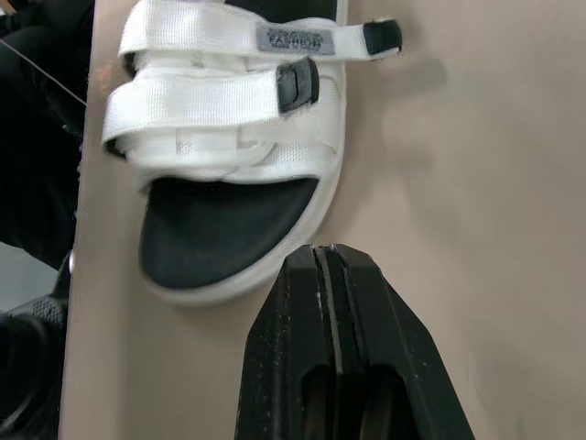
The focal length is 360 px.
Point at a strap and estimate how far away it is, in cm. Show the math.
Pixel: (216, 27)
Opposite edges: (123, 32), (399, 28)
Apparent size = √((399 - 123)² + (32 - 28)²) = 276 px
Actual size ≈ 12.1 cm
Distance = focal length × actual size / apparent size = 360 × 12.1 / 276 = 15.8 cm
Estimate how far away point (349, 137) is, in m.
0.16
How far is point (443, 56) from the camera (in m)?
0.17
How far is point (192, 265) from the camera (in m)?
0.15
